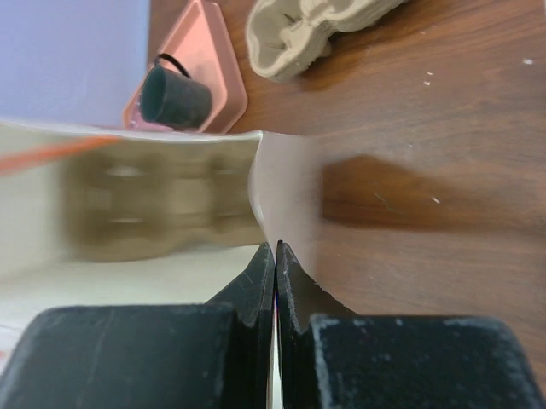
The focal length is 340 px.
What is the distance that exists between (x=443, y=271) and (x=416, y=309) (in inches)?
1.97

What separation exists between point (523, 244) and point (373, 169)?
0.525ft

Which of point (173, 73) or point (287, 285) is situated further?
point (173, 73)

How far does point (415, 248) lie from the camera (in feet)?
1.14

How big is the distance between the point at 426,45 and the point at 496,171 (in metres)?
0.15

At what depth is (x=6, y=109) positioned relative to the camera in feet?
2.04

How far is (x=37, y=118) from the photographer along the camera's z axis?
65.9 centimetres

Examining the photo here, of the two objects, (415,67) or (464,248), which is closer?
(464,248)

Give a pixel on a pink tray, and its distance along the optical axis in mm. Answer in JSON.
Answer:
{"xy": [205, 51], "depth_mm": 580}

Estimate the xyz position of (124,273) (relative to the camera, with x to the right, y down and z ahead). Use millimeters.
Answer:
(-120, 49, 260)

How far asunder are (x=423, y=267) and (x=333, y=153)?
0.561 feet

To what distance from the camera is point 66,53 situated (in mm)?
686

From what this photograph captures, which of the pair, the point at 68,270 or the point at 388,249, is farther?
the point at 388,249

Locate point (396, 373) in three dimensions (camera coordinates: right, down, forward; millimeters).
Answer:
(10, 15, 30)

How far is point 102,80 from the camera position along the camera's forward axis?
0.74 metres

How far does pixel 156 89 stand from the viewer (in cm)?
55.3

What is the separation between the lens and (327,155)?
0.43 meters

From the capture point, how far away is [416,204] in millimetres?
348
